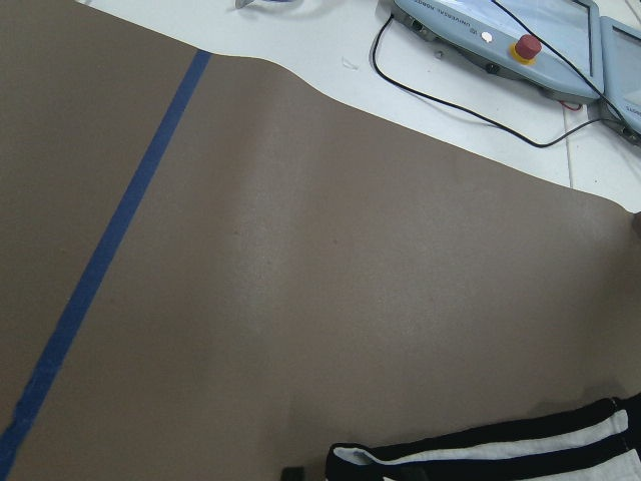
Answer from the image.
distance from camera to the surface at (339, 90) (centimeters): 50.6
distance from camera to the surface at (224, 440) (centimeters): 22.4
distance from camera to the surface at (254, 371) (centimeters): 24.3
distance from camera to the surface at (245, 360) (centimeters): 24.4
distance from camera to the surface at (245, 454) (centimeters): 22.4
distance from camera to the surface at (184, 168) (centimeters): 28.4
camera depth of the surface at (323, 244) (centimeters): 28.9
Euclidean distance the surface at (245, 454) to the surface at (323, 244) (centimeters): 12.6
